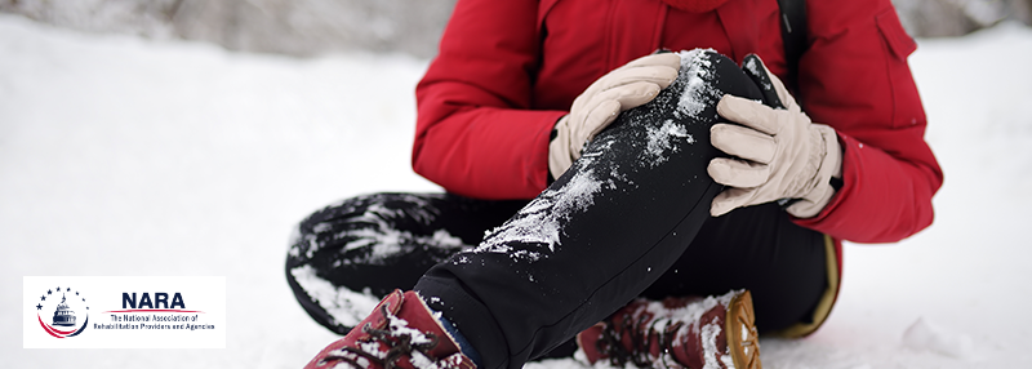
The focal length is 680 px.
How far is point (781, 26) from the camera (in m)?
1.12
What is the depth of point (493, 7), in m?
1.20
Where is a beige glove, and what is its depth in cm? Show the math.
Pixel: (773, 156)
Opposite edges: (710, 130), (840, 177)
Size in pixels = √((840 − 710)² + (177 − 130)²) = 138 px
True size ≈ 18.0 cm
Depth = focal length × true size ÷ size in pixels = 680 × 18.0 ÷ 138 = 88.7 cm
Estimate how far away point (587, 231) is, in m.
0.75
